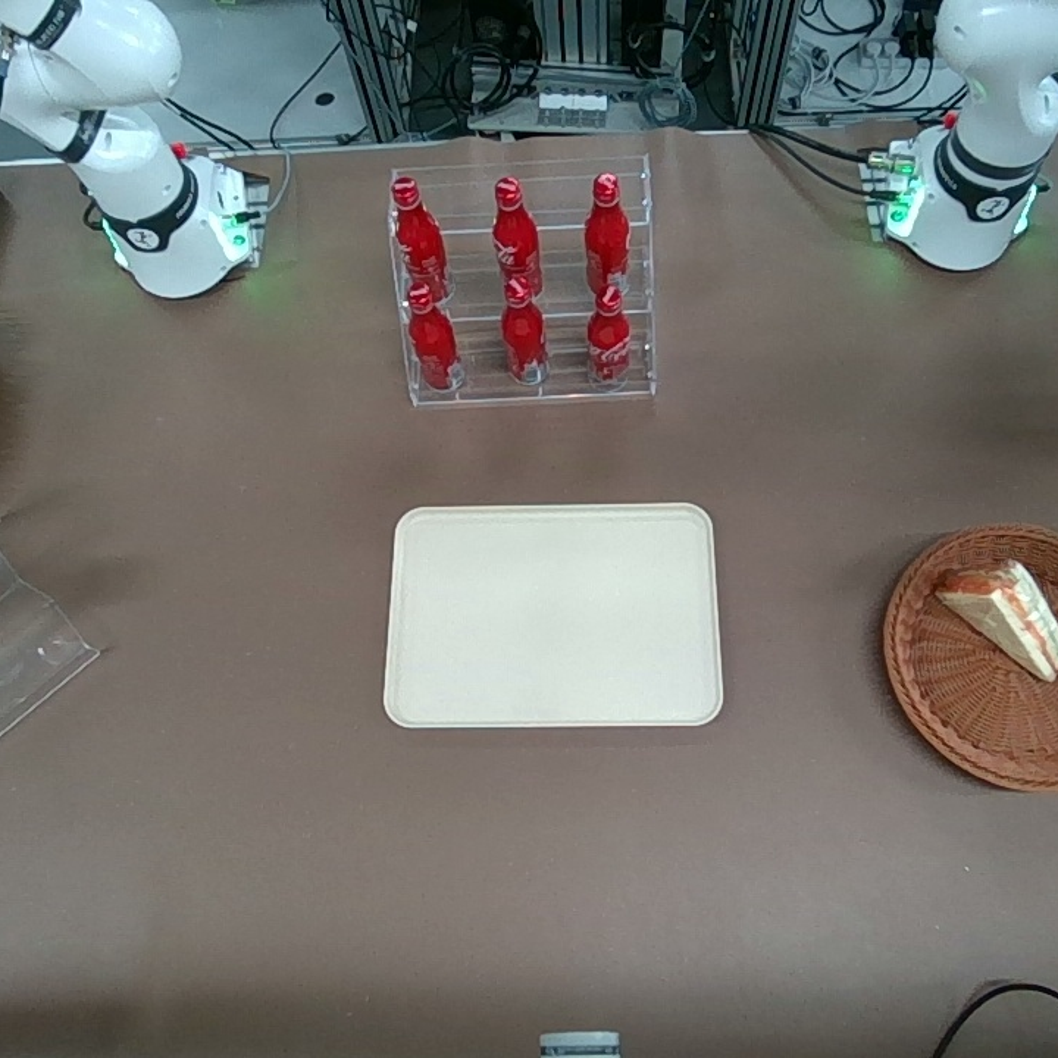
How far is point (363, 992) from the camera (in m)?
0.971
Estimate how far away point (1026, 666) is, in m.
1.038
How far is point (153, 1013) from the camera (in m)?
0.965
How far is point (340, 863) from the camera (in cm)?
101.6
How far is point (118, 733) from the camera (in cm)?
108.2
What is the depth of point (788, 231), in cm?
130.8
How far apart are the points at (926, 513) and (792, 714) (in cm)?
29.6
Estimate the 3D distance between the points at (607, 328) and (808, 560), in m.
0.355
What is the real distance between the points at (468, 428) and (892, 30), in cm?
176.6
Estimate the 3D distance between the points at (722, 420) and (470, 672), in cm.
43.4
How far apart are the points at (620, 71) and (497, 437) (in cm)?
132.2
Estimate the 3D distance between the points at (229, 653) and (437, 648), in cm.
24.0
